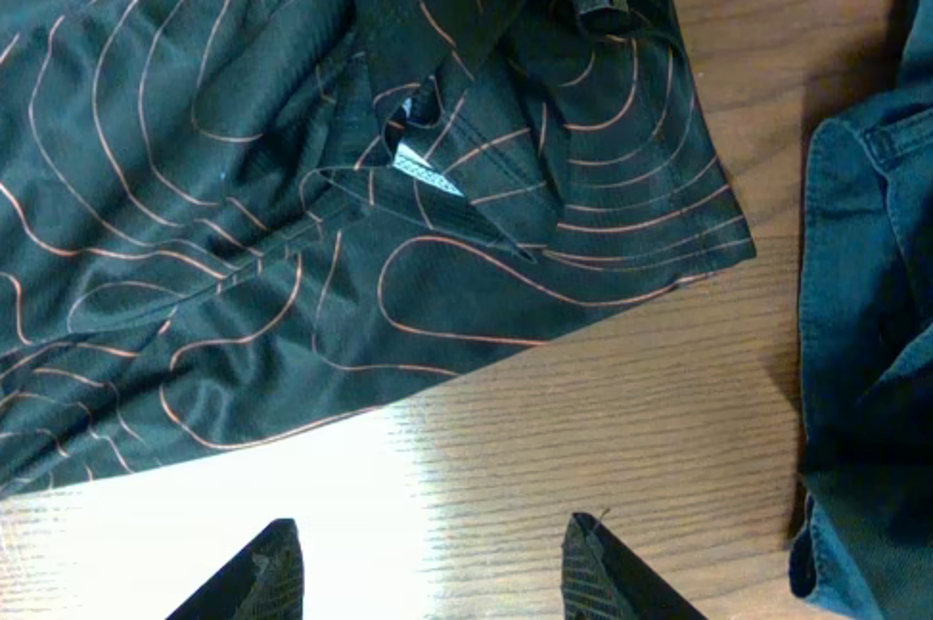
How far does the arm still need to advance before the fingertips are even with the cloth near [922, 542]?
~0.081 m

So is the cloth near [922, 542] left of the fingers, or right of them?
Right

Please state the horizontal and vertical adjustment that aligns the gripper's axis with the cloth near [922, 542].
0.157 m to the right / 0.070 m down

